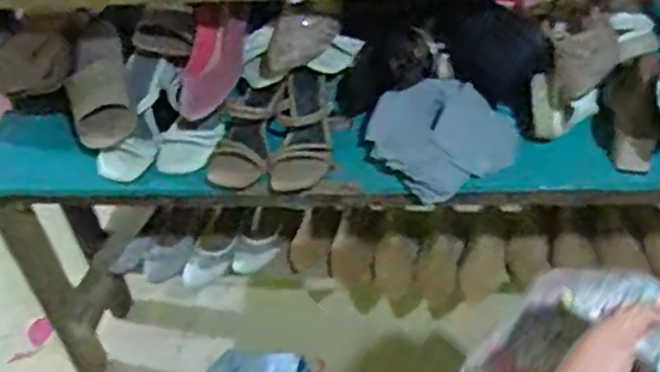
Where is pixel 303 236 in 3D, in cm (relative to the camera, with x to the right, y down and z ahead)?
(-5.1, 9.7, 138.5)

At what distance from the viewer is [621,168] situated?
36.66 inches

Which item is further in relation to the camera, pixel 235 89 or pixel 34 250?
pixel 34 250

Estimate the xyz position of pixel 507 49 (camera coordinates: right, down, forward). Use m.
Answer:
(0.256, -0.197, 1.022)

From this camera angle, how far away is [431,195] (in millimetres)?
956

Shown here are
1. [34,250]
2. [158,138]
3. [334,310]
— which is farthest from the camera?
[334,310]

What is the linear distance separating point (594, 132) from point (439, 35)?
0.862ft

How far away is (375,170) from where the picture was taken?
3.329ft

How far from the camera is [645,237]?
4.334 ft

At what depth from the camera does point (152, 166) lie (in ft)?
3.450

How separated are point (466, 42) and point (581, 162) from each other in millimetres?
235

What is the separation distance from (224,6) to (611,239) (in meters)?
0.831

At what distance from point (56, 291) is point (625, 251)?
105.1cm

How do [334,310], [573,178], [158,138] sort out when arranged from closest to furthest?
1. [573,178]
2. [158,138]
3. [334,310]

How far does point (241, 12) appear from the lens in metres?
1.021

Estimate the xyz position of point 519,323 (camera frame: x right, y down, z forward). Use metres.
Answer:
(0.142, 0.103, 0.536)

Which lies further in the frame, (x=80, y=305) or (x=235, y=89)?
(x=80, y=305)

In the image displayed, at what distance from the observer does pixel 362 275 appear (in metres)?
1.465

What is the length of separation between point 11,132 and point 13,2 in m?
0.197

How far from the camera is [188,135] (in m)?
1.072

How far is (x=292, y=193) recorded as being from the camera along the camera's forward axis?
1.019 meters

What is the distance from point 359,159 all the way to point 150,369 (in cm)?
78.7

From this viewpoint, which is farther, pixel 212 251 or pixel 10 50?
pixel 212 251
